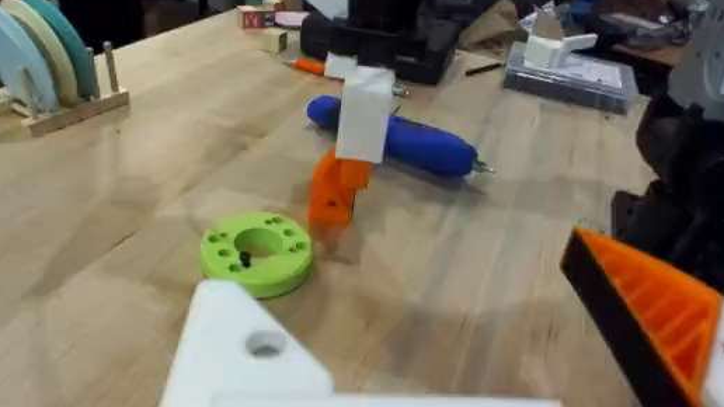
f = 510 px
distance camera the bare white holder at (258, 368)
0.122 m
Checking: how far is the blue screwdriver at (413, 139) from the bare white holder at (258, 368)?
0.450 m
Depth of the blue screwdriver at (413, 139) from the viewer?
0.552 m
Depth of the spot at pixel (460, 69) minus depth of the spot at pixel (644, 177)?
0.240 m
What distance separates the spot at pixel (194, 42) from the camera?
0.809 m
